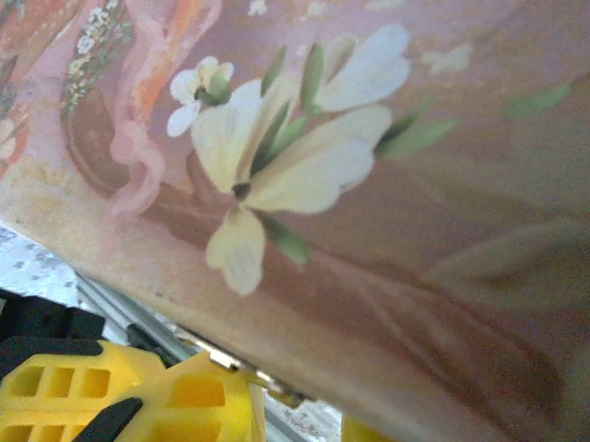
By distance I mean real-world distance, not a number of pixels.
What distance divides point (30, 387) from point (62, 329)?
0.175 feet

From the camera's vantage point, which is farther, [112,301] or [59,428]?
[112,301]

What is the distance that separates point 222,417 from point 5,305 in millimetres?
163

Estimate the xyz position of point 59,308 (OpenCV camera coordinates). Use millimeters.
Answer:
(-122, 45, 184)

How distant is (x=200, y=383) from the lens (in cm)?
6.9

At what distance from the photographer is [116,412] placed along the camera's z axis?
2.39 inches

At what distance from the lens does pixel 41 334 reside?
6.90 inches

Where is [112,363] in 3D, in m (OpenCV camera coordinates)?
(-0.072, 0.056, 0.140)

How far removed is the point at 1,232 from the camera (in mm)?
540

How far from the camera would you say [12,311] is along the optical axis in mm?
168

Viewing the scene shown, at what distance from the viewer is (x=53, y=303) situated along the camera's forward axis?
0.598ft

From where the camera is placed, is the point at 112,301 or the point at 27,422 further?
the point at 112,301

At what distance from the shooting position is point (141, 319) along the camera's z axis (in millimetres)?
487

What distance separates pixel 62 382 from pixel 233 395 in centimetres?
11.1

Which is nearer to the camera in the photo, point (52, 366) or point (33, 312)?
point (52, 366)

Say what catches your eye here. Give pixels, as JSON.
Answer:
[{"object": "metal clasp", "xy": [244, 371]}, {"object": "pink picture-printed box", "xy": [369, 184]}]

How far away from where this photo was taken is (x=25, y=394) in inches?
5.26

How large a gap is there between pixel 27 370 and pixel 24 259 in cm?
55.3
